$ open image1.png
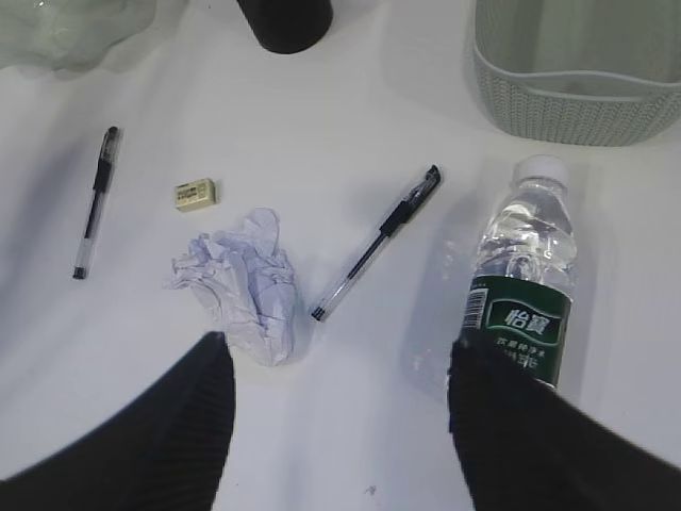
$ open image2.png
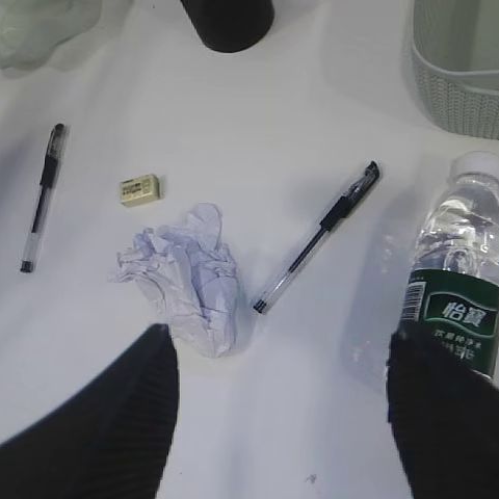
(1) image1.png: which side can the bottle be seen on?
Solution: Right
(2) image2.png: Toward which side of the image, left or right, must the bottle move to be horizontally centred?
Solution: Left
